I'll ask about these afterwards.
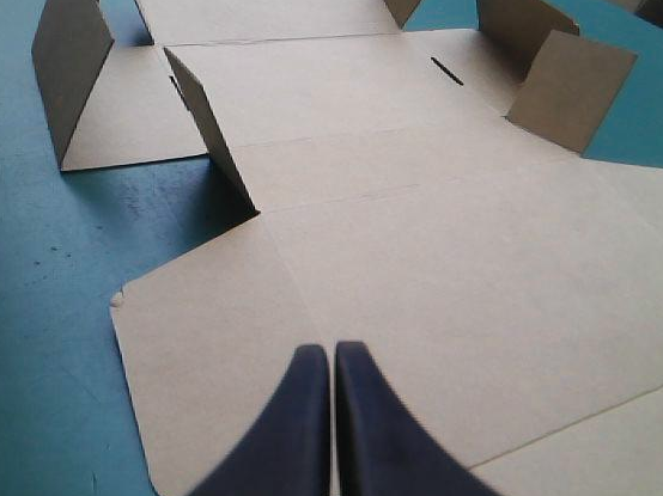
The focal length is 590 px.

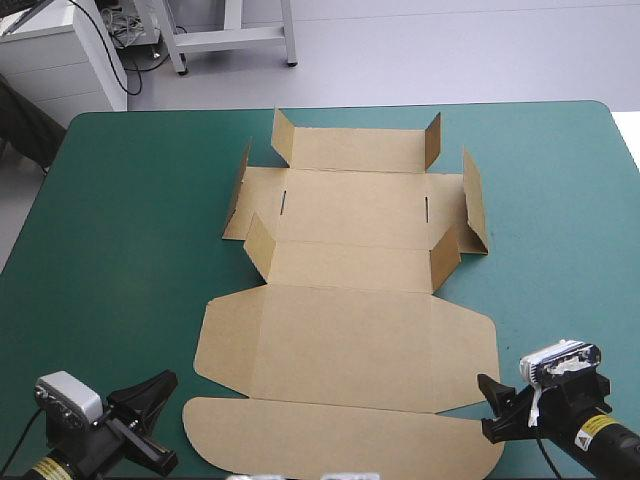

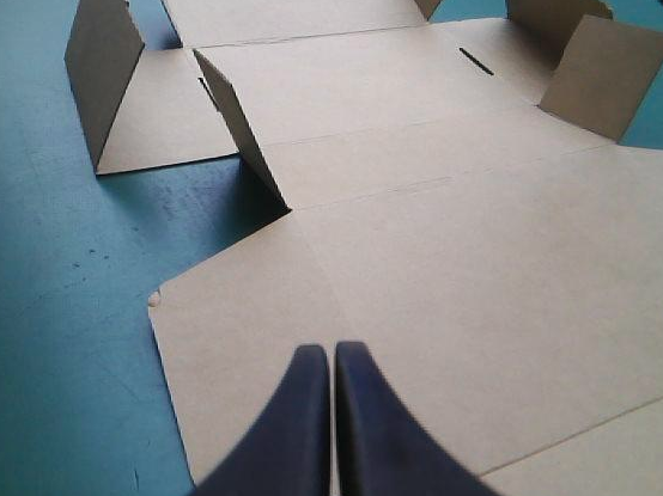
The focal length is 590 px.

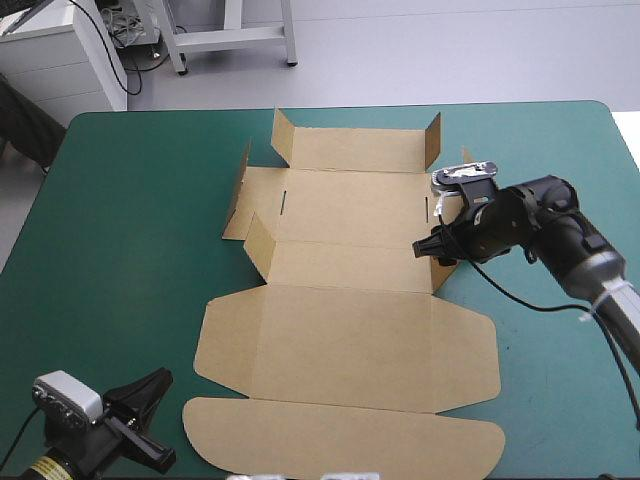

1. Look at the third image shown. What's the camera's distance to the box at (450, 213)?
426 mm
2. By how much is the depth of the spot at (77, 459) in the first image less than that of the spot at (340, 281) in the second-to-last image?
99 mm
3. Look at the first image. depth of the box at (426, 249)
406 mm
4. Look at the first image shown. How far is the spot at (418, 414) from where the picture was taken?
308 mm
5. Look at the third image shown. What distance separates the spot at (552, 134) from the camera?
525 mm
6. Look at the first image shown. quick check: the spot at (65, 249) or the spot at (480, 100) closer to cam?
the spot at (65, 249)
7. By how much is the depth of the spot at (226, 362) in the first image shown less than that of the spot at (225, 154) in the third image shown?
139 mm
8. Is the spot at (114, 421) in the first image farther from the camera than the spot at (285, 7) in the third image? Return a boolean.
false
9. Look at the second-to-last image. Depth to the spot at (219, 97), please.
428 mm
